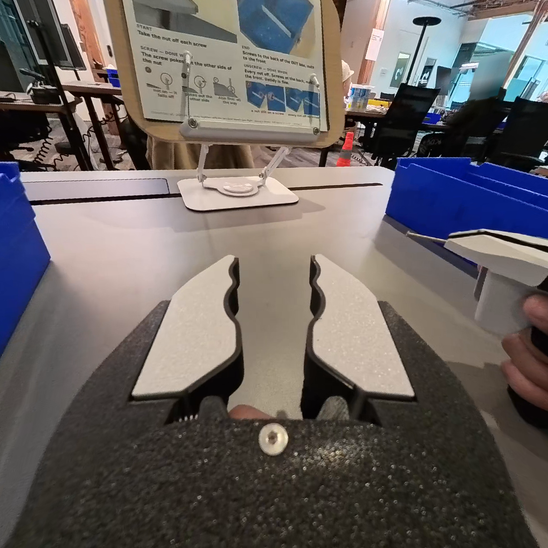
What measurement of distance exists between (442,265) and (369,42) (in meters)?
6.278

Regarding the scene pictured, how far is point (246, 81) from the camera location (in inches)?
13.68

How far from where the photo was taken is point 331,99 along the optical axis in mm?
406

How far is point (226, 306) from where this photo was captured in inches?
3.54

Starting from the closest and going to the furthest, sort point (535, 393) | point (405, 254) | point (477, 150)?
point (535, 393) → point (405, 254) → point (477, 150)

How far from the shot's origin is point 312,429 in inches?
1.98

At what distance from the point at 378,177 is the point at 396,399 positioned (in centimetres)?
76.1

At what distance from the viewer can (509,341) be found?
0.181 meters

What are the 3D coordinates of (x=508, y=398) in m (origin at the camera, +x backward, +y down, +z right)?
(-0.192, 0.103, 0.193)

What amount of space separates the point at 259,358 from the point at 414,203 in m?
0.383

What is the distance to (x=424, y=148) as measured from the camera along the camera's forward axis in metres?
3.207

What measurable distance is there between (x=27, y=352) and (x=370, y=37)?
6594mm

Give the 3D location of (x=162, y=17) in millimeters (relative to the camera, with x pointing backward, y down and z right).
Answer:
(-300, -322, -140)

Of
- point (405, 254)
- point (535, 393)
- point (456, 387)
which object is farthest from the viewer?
point (405, 254)

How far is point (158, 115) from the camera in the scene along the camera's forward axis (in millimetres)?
312

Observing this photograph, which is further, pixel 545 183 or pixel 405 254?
pixel 545 183

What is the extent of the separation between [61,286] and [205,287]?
0.242 m

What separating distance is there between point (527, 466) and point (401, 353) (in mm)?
187

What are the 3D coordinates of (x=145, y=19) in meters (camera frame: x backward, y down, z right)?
(-0.294, -0.312, -0.158)

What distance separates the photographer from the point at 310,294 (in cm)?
27.0

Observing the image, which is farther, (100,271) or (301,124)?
(301,124)

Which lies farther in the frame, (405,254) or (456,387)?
(405,254)

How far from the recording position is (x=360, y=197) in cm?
54.4
